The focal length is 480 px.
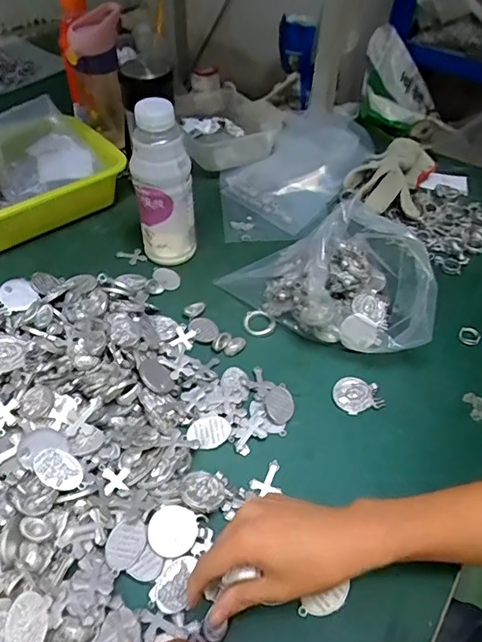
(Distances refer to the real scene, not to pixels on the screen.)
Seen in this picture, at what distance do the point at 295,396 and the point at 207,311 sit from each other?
155mm

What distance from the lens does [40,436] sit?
410 millimetres

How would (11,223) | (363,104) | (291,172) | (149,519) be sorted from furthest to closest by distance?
(363,104) → (291,172) → (11,223) → (149,519)

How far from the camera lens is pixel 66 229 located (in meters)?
0.67

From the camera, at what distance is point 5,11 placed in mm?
1802

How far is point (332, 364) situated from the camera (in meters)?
0.52

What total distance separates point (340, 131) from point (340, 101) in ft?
4.19

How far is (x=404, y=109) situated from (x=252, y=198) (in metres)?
1.21

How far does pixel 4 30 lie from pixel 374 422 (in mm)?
2108

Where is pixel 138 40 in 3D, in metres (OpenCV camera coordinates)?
(-0.522, -1.425, 2.431)

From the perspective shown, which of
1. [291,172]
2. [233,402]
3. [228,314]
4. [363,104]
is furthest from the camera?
[363,104]

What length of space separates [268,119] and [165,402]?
57.1cm

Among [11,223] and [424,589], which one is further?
[11,223]

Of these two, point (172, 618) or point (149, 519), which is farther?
point (149, 519)

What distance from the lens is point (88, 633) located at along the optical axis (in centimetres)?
34.1

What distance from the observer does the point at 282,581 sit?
1.018 feet

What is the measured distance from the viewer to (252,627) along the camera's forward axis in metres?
0.35

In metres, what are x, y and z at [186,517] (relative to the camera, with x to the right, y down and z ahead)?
(-0.045, 0.161, 0.393)

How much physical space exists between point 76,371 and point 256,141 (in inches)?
19.26

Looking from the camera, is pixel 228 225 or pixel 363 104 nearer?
pixel 228 225

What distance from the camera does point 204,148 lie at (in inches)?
28.96

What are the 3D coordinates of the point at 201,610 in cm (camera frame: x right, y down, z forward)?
(-2.9, 21.7, 35.9)

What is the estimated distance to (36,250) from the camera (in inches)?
25.30
